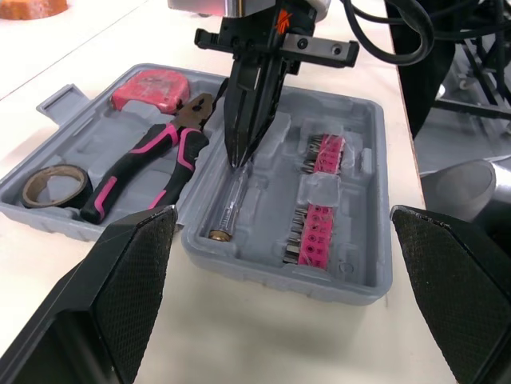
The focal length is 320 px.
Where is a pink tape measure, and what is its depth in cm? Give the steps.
Location: (152, 90)
Edge pixels: (119, 87), (189, 93)
Size in the image = sqrt((189 - 119)^2 + (93 - 87)^2) = 70 px
True size ≈ 6.3 cm
Distance from the camera = focal length * true size / size in the image = 320 * 6.3 / 70 = 28.8 cm
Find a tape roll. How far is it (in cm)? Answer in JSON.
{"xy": [54, 183], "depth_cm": 21.7}
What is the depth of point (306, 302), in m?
0.18
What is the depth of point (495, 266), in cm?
6.4
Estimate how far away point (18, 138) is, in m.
0.26
